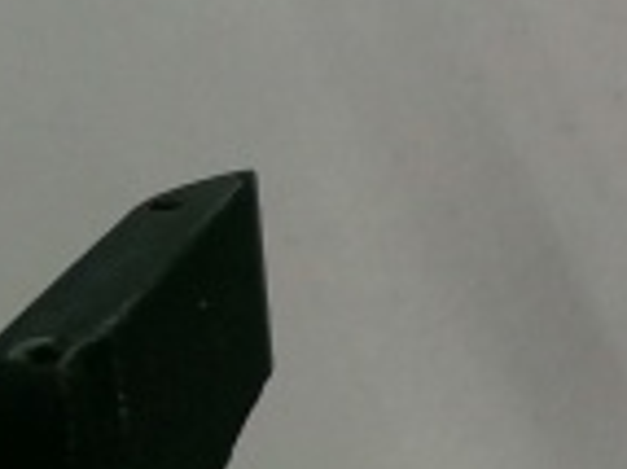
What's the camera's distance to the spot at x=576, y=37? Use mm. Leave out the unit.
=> 183
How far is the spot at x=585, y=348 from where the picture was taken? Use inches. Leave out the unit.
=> 7.3
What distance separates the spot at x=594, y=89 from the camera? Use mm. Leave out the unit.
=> 182
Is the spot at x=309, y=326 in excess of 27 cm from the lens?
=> No.
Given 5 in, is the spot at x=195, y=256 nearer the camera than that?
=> Yes.
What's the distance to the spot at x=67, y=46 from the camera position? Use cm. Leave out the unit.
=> 20.1
